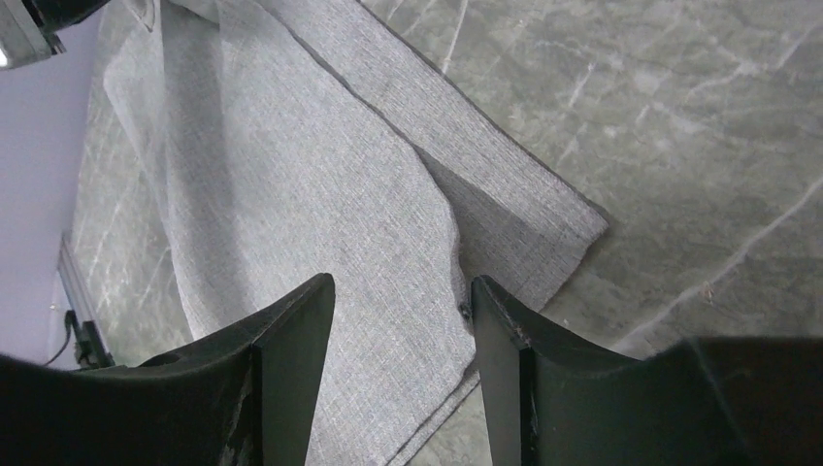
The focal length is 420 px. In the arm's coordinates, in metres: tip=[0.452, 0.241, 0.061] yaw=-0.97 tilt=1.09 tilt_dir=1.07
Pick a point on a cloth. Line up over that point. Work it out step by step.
Cloth: pixel (327, 164)
Going straight down, the gripper lands at: (475, 277)
Error right in the image ~ -0.100 m
Error up in the image ~ 0.063 m
Image right, in the arm's axes = (cos(yaw), sin(yaw)) = (cos(-0.97), sin(-0.97)) = (0.565, -0.825)
Image up, in the arm's axes = (-sin(yaw), cos(yaw)) = (0.825, 0.565)
Move = error right * image right + error up * image up = -0.100 * (0.565, -0.825) + 0.063 * (0.825, 0.565) = (-0.005, 0.118) m
Goal = tip + move = (0.452, 0.241) + (-0.005, 0.118) = (0.447, 0.359) m
Length of the move = sqrt((-0.005)**2 + 0.118**2) = 0.118 m
Already lined up (within 0.02 m)? 0.118 >= 0.02, so no
